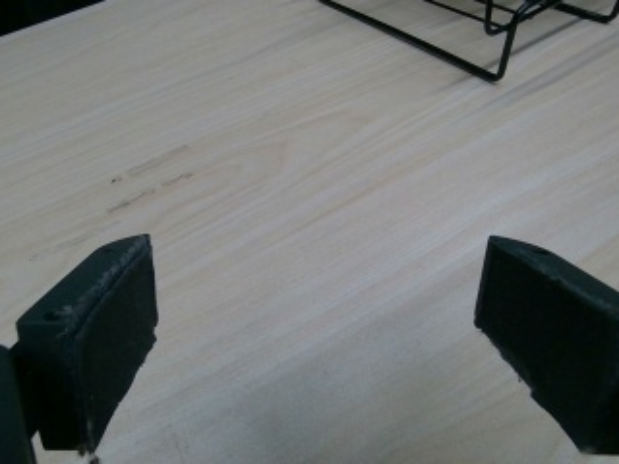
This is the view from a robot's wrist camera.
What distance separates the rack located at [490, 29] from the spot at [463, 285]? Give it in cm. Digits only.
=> 18.9
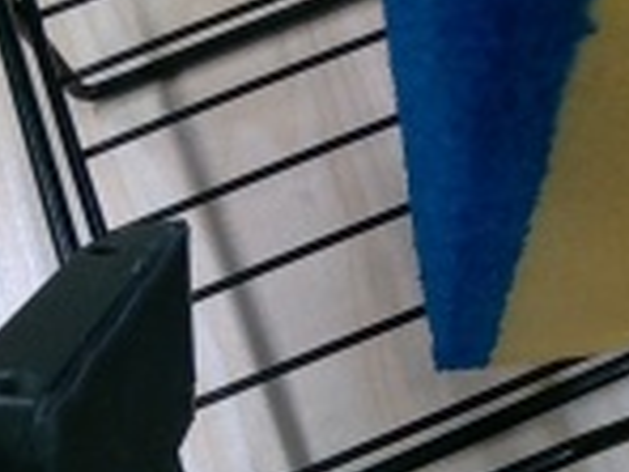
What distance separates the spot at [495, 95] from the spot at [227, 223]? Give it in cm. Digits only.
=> 14.5
